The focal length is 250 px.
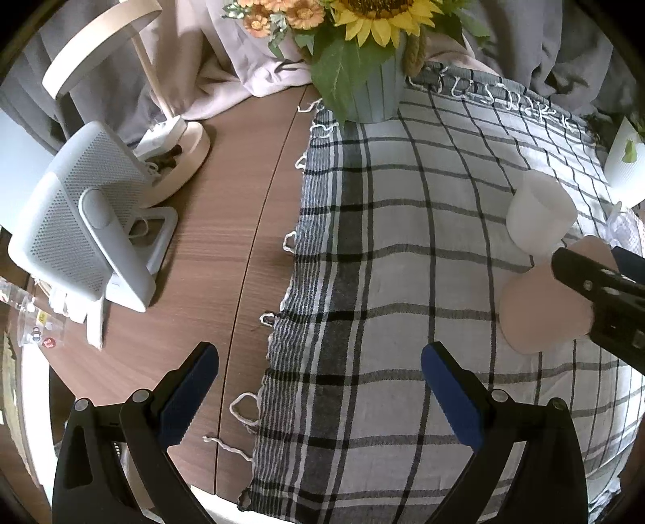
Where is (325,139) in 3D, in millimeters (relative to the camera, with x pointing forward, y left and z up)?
(284, -7, 172)

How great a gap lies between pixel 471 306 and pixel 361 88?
263mm

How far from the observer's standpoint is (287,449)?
165 mm

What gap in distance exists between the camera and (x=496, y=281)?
18.6 cm

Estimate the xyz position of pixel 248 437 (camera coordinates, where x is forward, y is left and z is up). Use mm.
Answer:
(175, 62, -142)

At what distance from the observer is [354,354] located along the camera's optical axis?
18.6 cm

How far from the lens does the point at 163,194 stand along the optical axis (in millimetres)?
289

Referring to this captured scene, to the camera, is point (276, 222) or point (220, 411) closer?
point (220, 411)

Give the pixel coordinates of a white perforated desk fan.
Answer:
(76, 225)

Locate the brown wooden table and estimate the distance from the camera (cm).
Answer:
[226,225], 26.2 cm

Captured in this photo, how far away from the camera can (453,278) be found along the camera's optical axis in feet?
0.64

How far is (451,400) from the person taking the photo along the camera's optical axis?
0.07 metres

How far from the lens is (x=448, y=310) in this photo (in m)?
0.18

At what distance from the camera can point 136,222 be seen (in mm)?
291

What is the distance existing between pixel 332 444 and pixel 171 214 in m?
0.32

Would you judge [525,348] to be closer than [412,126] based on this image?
Yes

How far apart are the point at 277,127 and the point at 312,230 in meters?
0.21

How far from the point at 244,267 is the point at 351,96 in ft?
0.62
